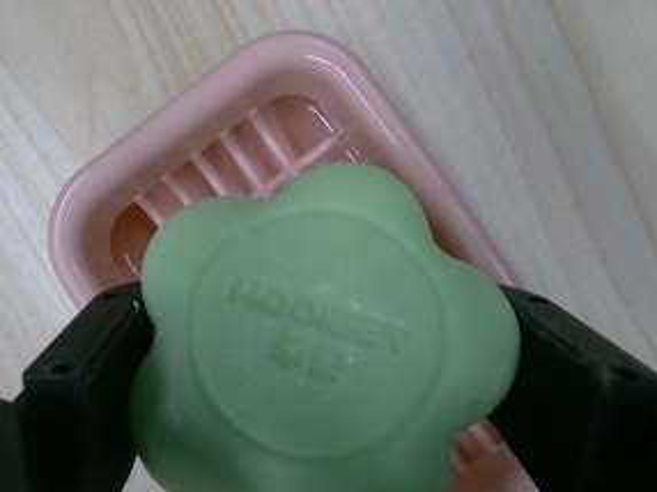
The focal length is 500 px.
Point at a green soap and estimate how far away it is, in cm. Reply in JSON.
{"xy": [331, 355], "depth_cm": 6.4}
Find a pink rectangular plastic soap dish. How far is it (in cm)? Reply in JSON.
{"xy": [288, 109], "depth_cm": 12.5}
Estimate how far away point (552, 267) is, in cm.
14.0
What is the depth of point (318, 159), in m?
0.128
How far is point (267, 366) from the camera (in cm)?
6.5
